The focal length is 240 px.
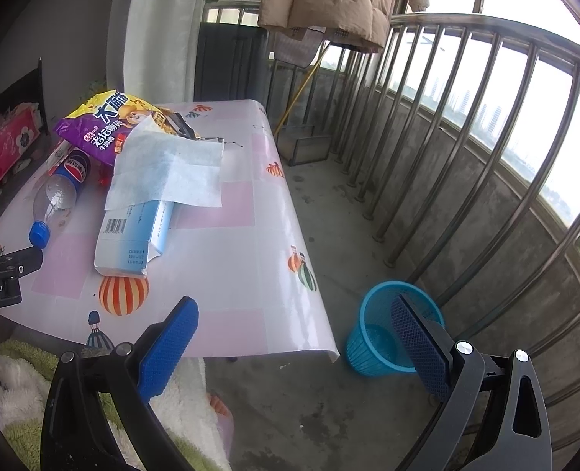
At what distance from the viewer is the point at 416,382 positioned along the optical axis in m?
0.541

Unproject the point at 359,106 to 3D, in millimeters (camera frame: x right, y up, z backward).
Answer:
(419, 795, -1243)

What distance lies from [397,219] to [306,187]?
1.558 ft

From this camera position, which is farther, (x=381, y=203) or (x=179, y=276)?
(x=381, y=203)

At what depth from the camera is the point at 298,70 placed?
1.344m

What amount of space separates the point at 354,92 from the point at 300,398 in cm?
160.9

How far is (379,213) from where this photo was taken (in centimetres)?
107.7

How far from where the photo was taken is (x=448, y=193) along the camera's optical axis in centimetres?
70.5

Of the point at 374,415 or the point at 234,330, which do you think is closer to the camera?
the point at 234,330

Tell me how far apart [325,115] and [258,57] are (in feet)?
2.869

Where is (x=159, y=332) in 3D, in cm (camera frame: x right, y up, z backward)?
(-4.9, -3.7, -7.3)

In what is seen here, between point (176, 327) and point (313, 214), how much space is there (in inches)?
37.77

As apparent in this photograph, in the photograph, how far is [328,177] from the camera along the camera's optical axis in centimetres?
128.7

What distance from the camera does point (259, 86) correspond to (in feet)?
3.193

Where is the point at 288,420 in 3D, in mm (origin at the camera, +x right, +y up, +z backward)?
(-8, -459, -450)

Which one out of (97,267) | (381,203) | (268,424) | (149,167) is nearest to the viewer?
(97,267)

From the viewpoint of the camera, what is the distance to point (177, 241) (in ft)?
0.787

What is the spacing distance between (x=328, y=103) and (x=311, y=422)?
1841 mm

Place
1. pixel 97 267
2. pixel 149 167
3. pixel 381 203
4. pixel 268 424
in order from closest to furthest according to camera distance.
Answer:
pixel 97 267 → pixel 149 167 → pixel 268 424 → pixel 381 203

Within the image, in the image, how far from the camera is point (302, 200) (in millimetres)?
1084

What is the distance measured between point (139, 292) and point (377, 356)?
0.467m

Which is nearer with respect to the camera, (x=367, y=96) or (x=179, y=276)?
(x=179, y=276)

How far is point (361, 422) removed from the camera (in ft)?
1.496
